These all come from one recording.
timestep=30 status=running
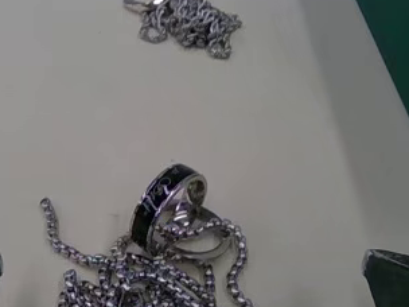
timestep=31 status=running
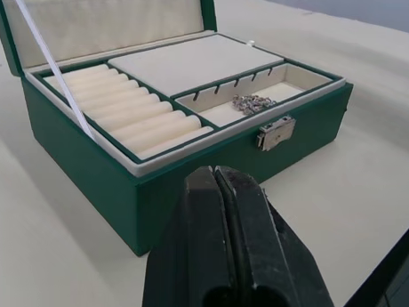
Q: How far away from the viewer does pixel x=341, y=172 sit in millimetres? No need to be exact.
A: 294
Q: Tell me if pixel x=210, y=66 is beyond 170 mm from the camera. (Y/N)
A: Y
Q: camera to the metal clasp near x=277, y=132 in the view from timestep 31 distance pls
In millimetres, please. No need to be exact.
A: 242
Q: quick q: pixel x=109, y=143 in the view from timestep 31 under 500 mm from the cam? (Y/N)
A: Y
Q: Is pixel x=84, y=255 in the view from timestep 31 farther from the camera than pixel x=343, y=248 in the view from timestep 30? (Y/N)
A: Y
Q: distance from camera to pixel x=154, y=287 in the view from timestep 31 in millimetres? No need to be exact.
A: 64
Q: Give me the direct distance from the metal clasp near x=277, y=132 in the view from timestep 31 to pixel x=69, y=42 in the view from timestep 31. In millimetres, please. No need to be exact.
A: 203
